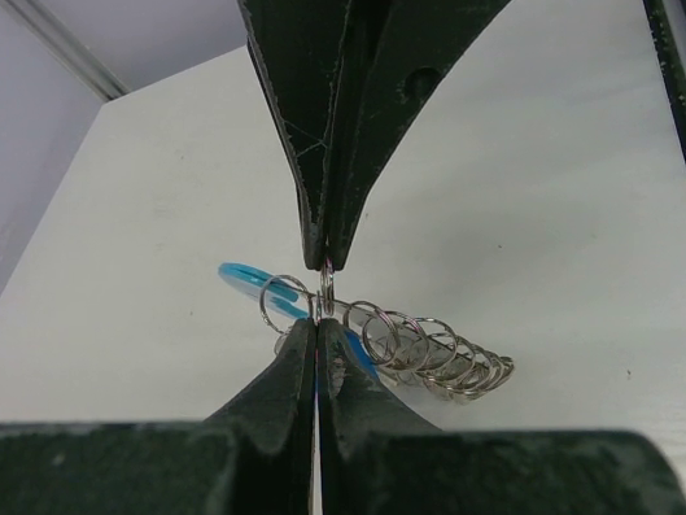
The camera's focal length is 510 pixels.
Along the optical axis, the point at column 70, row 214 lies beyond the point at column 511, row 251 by 11.9 inches.
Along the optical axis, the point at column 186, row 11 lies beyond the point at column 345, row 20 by 23.8 inches.
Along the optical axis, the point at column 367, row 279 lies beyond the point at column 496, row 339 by 2.5 inches.
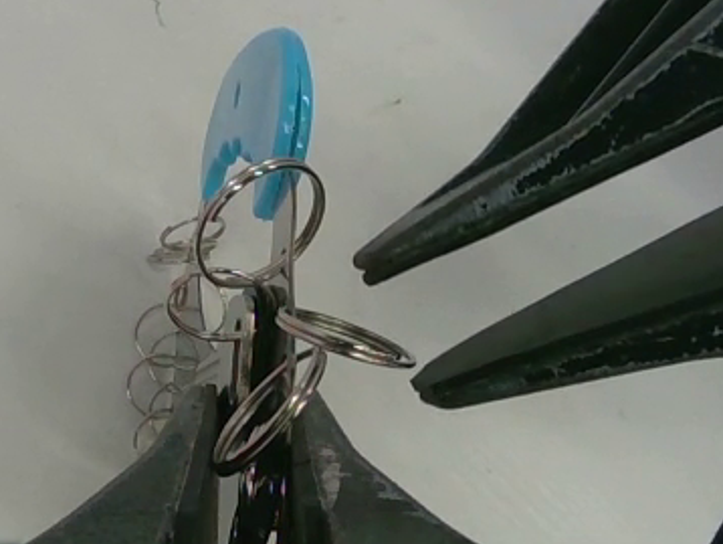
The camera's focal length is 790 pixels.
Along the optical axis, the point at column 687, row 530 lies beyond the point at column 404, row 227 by 7.0 inches.
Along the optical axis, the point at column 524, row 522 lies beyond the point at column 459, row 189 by 6.4 inches.
